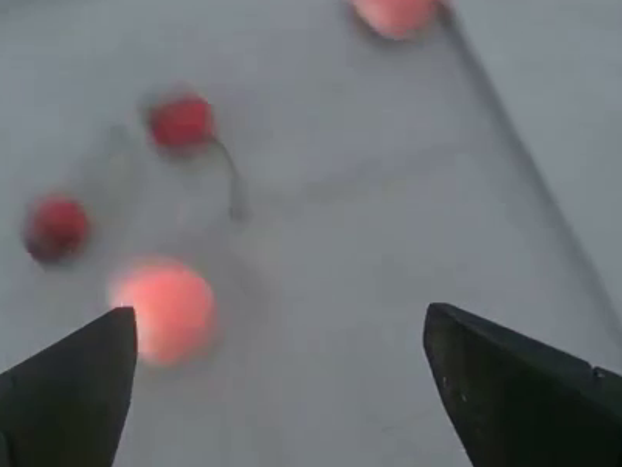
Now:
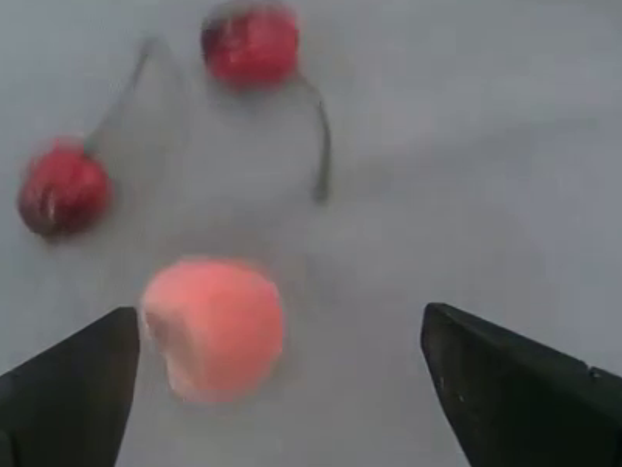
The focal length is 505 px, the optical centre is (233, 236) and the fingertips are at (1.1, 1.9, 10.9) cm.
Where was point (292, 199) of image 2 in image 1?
[219, 224]
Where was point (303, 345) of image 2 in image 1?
[234, 329]
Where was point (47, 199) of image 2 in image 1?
[44, 231]
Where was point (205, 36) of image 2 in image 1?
[147, 117]
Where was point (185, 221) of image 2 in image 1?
[144, 245]
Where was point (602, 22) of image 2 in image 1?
[420, 89]
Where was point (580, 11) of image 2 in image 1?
[405, 83]
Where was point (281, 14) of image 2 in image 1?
[196, 99]
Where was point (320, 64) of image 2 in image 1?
[232, 132]
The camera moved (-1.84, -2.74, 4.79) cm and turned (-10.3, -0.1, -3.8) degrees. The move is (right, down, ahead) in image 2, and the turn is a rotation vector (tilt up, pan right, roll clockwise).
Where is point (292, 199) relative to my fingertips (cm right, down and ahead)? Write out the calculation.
Match in image 1: (219, 224)
Lens distortion: small
With the camera's turn undone = (219, 224) rotated by (10.3, 0.1, 3.8) degrees = (224, 131)
Parallax in x = 224 − 292 = -68 px
Pixels from centre = 224 − 233 = -9 px
Depth = (focal length × move right − pixels from centre × move ahead) / parallax = (505 × (-1.84) − (-9) × 4.79) / (-68) = (-929.2 − (-43.11)) / (-68) = -886.09 / (-68) = 13.0 cm
Right of the camera = (x − centre x) × depth / focal length = (292 − 233) × 13.0 / 505 = 1.5 cm
Down from the camera = (y − centre y) × depth / focal length = (199 − 236) × 13.0 / 505 = -1.0 cm
Offset = (right, down, depth) − fingertips = (1.5, -1.0, 13.0) − (1.1, 1.9, 10.9) = (0.4, -2.9, 2.1) cm
Would the fingertips close on that exact spot? no
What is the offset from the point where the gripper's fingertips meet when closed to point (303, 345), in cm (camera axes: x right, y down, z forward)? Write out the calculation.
Match in image 1: (234, 329)
Lens distortion: small
With the camera's turn undone = (234, 329) rotated by (10.3, 0.1, 3.8) degrees = (232, 237)
Parallax in y = 237 − 345 = -108 px
Pixels from centre = 237 − 236 = 1 px
Depth = (focal length × move down − pixels from centre × move ahead) / parallax = (505 × (-2.74) − 1 × 4.79) / (-108) = (-1383.7 − 4.79) / (-108) = -1388.49 / (-108) = 12.9 cm
Right of the camera = (x − centre x) × depth / focal length = (303 − 233) × 12.9 / 505 = 1.8 cm
Down from the camera = (y − centre y) × depth / focal length = (345 − 236) × 12.9 / 505 = 2.8 cm
Offset = (right, down, depth) − fingertips = (1.8, 2.8, 12.9) − (1.1, 1.9, 10.9) = (0.7, 0.9, 2.0) cm
Would the fingertips close on that exact spot? maybe
